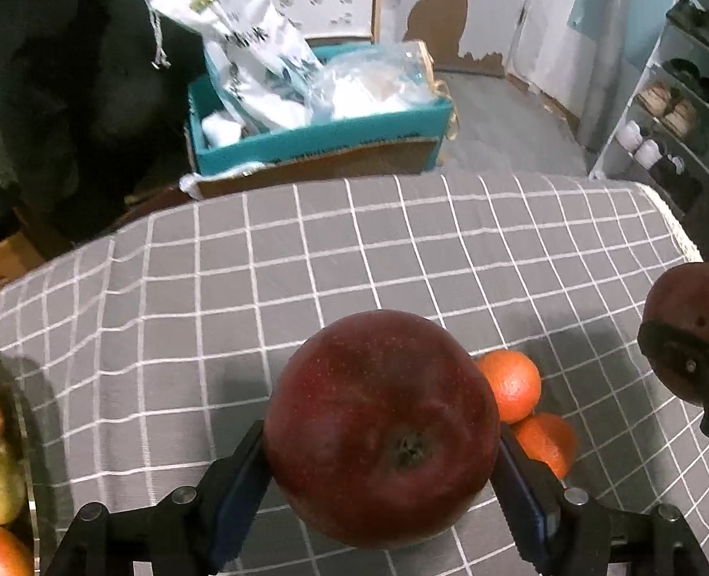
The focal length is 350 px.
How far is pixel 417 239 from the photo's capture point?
27.1 centimetres

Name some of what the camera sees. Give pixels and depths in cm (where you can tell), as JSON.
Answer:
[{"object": "teal cardboard box", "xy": [323, 138], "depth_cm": 40.9}, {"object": "shoe rack", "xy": [694, 95]}, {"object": "grey checked tablecloth", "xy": [323, 267], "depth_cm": 25.3}, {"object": "red apple", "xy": [382, 430], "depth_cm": 7.2}]

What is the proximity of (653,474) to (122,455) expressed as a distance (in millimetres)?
370

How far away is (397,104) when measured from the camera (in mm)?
451

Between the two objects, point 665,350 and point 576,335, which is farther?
point 576,335

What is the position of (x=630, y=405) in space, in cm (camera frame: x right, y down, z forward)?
(21.9, 8.6, 20.3)

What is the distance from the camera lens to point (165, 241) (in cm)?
24.4

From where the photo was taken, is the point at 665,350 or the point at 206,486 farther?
the point at 665,350

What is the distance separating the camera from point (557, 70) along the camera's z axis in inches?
48.32

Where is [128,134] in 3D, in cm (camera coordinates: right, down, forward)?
(-36.9, -26.2, 44.9)

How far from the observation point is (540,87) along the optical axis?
1367mm

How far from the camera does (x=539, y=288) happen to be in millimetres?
261

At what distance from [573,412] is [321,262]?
21.5 cm

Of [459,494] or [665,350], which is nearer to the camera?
[459,494]

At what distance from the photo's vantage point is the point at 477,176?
294mm

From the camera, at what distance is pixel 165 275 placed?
229 millimetres

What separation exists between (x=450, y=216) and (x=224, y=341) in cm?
19.8

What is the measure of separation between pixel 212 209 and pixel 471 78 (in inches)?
65.67
